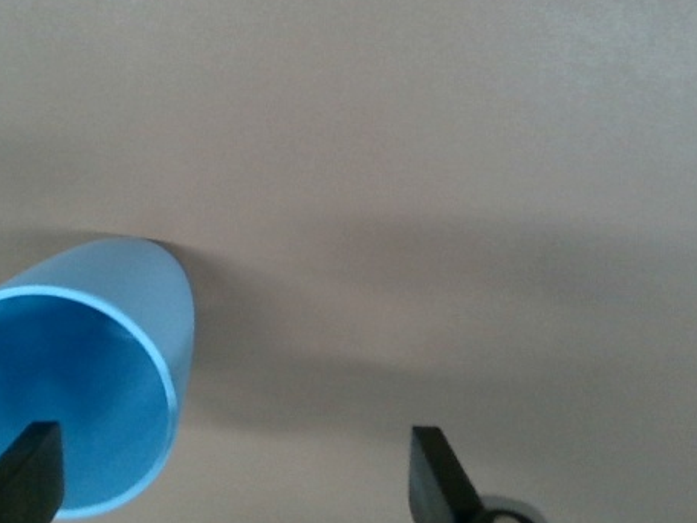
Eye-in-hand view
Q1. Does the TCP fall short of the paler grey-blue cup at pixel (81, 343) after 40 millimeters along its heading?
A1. yes

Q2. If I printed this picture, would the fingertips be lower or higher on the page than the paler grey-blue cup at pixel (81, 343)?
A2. lower

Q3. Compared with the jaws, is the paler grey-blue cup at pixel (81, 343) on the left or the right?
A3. left

